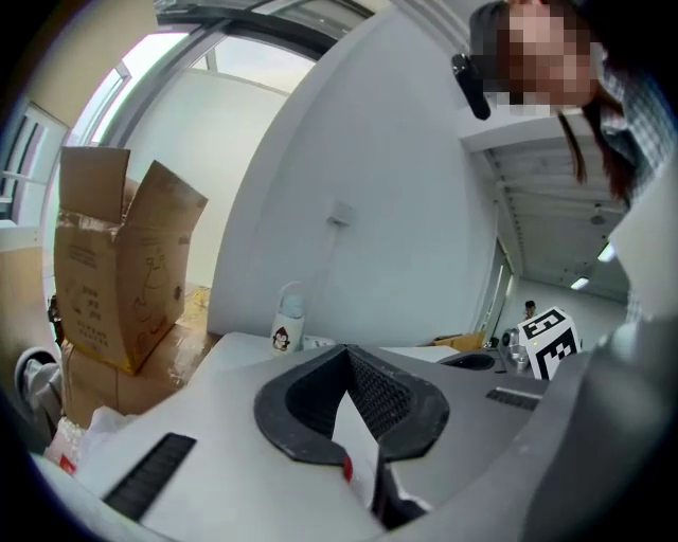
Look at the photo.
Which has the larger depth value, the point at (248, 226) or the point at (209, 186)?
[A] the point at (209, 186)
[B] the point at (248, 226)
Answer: A
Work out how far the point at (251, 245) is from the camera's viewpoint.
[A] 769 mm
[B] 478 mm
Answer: B
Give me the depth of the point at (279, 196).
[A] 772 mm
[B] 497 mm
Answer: B
